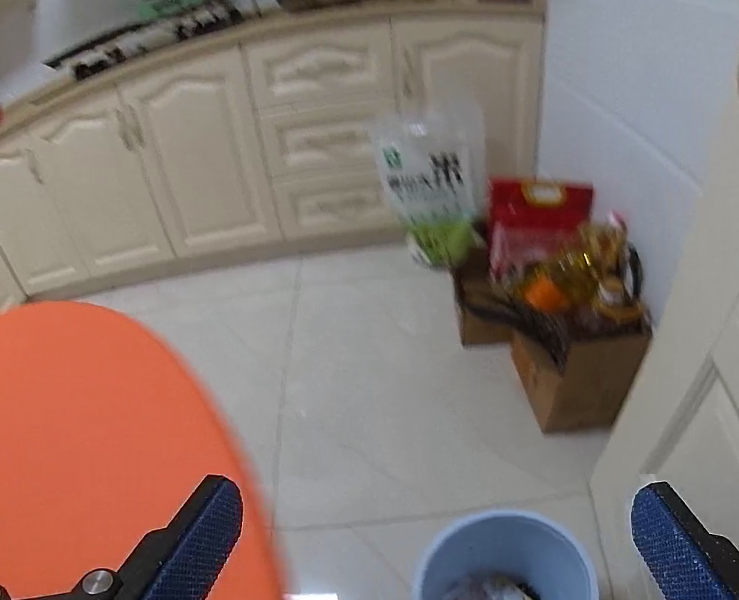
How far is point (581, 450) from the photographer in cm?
89.1

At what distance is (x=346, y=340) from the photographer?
3.997ft

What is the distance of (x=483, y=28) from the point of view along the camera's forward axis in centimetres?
95.8

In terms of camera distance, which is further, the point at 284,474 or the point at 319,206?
the point at 319,206

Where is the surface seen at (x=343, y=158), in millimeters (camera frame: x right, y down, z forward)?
(-76, -388, 1240)

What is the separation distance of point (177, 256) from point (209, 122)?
0.506 metres

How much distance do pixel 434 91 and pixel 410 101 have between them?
0.067 m

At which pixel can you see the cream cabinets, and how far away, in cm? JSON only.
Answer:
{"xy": [192, 170], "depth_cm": 129.6}

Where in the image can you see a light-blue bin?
[507,538]

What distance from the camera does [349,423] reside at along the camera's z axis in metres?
1.034

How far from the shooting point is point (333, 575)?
78.2 centimetres

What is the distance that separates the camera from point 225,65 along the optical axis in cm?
107.6

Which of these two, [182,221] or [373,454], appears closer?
[373,454]

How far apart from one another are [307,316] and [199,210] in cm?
49.9

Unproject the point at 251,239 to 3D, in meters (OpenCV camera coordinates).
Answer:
(-0.377, -0.192, 1.449)

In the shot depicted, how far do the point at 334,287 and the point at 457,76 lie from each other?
685 millimetres

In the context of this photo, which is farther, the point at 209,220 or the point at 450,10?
the point at 209,220

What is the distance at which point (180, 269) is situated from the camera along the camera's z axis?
5.033ft

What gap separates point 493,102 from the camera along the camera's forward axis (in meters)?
1.080
